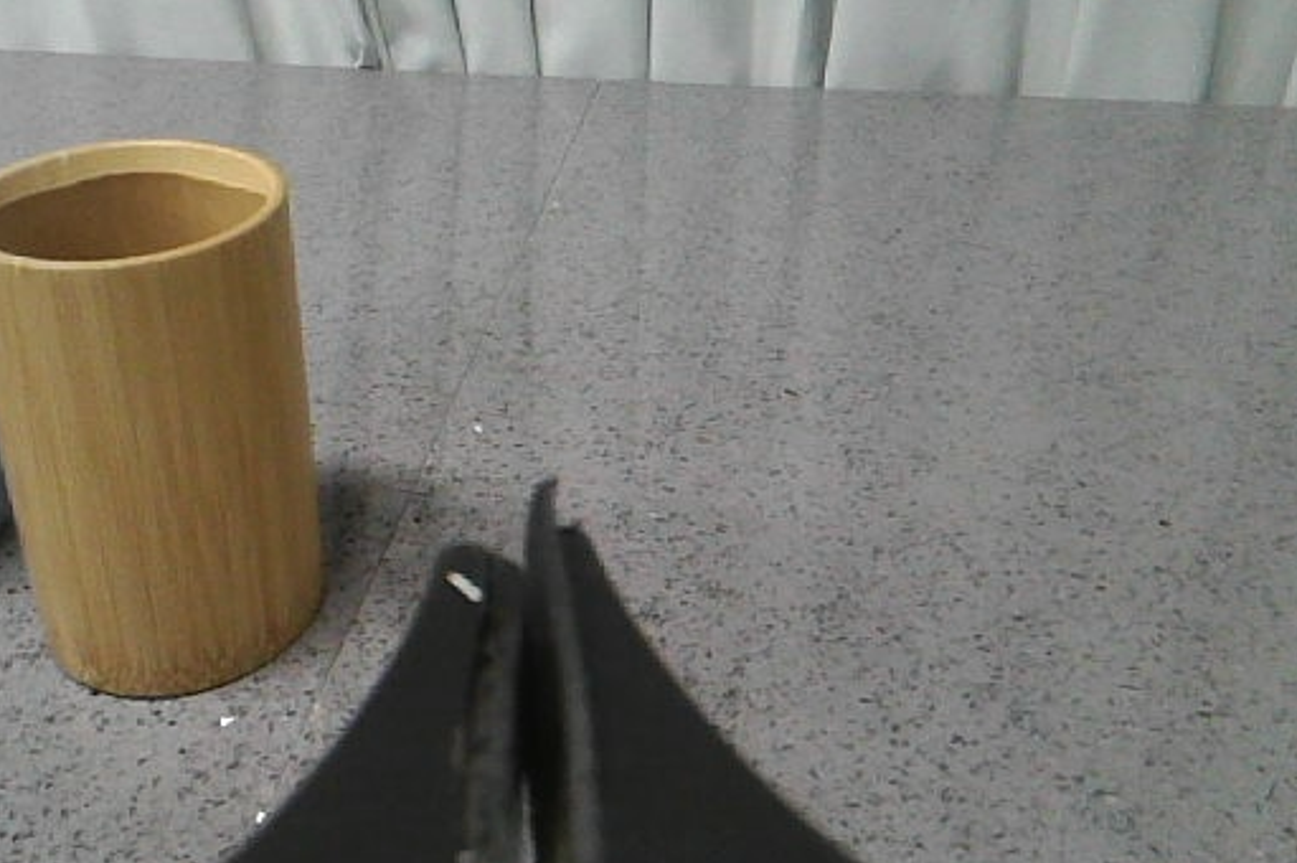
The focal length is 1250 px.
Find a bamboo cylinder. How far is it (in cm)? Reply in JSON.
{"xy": [128, 265], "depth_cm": 28.1}
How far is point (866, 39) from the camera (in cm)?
75.1
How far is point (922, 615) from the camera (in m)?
0.357
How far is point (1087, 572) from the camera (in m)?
0.372
